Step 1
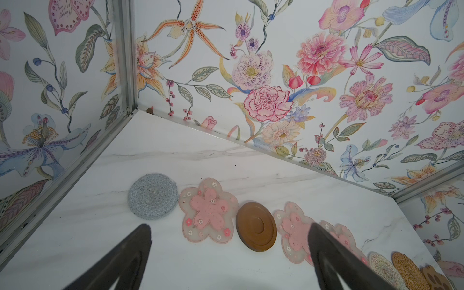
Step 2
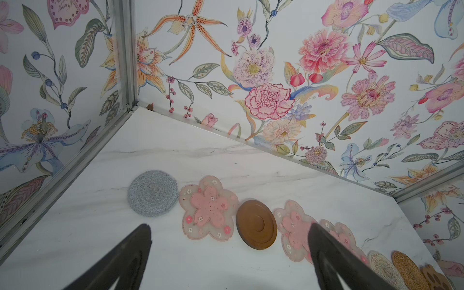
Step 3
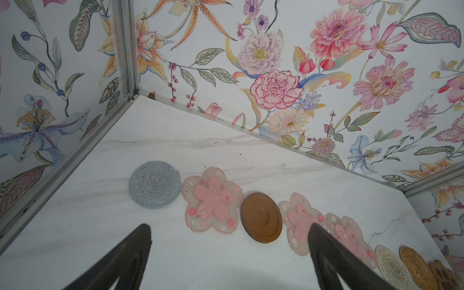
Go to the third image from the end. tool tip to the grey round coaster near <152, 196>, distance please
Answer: Approximately 34 centimetres.
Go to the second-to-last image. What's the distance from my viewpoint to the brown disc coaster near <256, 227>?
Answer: 40 centimetres or so.
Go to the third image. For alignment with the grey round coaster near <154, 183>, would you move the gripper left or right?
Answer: That's left.
